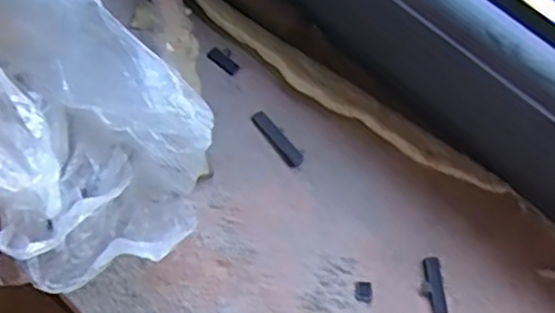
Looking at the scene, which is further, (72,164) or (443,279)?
(443,279)

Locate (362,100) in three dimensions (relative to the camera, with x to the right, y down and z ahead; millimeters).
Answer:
(53, -36, 447)

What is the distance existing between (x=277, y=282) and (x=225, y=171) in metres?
0.074

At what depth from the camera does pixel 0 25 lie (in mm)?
377

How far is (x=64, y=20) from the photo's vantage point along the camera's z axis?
0.379 m

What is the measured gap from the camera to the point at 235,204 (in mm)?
421

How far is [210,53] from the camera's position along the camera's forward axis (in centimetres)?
44.9

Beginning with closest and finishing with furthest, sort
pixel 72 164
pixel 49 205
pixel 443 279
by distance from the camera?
1. pixel 49 205
2. pixel 72 164
3. pixel 443 279

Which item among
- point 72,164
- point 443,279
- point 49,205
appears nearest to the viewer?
point 49,205

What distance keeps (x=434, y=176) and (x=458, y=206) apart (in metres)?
0.023

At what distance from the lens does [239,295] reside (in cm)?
40.4

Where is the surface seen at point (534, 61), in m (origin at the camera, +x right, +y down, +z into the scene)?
(0.125, -0.047, 0.357)

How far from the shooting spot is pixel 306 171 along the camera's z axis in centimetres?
43.3

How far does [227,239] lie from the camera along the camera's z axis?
1.352 ft

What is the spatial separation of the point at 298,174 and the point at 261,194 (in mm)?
27

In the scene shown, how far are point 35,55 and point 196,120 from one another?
0.105m

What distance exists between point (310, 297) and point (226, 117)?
12.2 cm

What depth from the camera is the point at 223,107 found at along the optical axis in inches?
17.19

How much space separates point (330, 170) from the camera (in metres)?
0.434

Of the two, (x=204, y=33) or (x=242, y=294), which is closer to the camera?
(x=242, y=294)

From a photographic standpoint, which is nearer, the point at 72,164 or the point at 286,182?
the point at 72,164

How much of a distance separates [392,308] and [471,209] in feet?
0.261

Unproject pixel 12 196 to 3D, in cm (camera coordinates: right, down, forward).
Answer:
(-12.2, 1.9, 30.4)
